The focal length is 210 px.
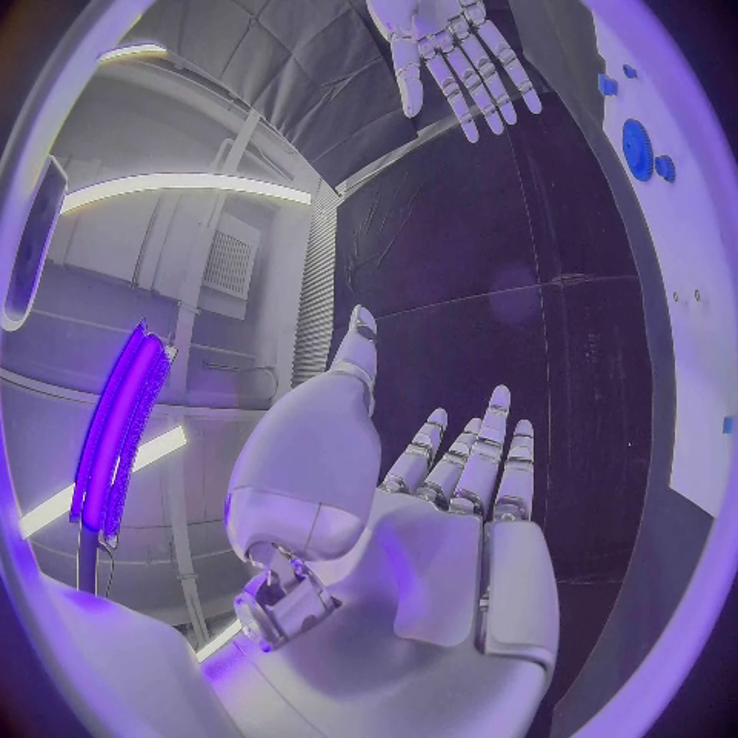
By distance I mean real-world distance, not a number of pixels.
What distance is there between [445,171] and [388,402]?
3.004 feet

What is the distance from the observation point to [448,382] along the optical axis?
72.2 cm

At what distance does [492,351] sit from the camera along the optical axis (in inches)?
24.59

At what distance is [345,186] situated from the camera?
1284mm

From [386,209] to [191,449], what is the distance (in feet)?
6.32

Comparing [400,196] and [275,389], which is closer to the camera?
[400,196]

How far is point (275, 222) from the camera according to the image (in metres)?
1.98

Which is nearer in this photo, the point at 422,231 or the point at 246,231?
the point at 422,231

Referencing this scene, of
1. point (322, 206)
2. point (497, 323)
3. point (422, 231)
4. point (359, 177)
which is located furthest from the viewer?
point (322, 206)

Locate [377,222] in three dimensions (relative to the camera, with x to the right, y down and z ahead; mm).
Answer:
(30, -670, 1043)

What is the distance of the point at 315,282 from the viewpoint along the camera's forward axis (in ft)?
4.81

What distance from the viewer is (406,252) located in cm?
89.9

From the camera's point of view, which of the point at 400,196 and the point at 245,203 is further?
the point at 245,203

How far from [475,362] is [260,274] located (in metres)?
2.12

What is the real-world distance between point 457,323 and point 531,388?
0.32 metres

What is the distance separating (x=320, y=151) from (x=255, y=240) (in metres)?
1.25

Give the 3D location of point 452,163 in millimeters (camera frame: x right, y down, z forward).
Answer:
(382, -790, 751)

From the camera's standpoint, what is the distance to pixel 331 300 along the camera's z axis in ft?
4.24

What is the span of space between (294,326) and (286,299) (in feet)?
0.94

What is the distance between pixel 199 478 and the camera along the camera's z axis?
4.104 ft

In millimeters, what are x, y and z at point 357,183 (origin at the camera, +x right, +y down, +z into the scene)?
(-99, -1030, 1195)

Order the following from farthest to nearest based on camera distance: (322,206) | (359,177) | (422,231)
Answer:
(322,206) > (359,177) > (422,231)

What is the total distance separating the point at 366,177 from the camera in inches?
44.84
